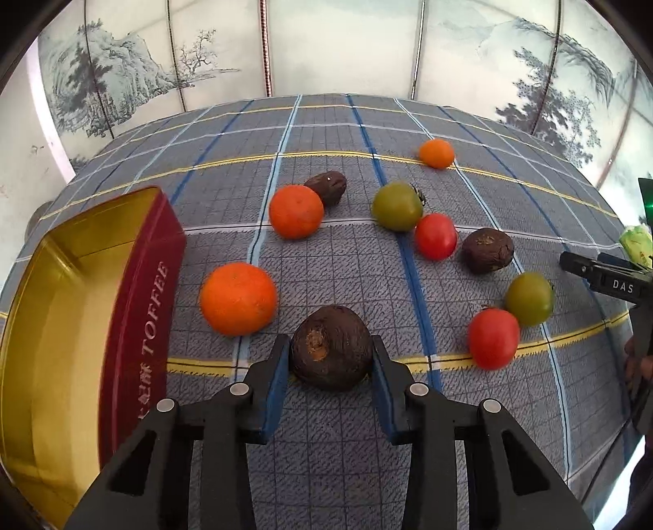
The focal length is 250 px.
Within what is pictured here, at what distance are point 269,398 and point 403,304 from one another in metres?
0.10

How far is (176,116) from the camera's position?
0.42 metres

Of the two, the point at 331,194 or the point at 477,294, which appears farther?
the point at 331,194

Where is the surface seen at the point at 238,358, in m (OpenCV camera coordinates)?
(-0.047, 0.044, 0.122)

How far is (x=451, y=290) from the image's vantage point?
5.83 inches

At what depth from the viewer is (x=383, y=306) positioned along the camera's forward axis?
141 millimetres

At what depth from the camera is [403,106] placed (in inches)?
15.76

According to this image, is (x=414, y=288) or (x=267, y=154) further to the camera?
(x=267, y=154)

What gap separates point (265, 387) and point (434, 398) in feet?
0.18

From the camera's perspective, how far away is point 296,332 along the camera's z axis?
0.11 m

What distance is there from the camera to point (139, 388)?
8.4 cm

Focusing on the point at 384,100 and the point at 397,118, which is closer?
the point at 397,118

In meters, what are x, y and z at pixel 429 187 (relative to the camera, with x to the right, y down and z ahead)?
(0.099, -0.085, 0.217)

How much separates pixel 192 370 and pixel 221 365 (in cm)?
1.8

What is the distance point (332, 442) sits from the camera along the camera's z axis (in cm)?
9.8

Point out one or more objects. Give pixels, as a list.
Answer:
- gold-lined toffee tin (61,326)

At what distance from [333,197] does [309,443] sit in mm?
158

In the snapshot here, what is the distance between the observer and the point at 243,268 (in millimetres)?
122
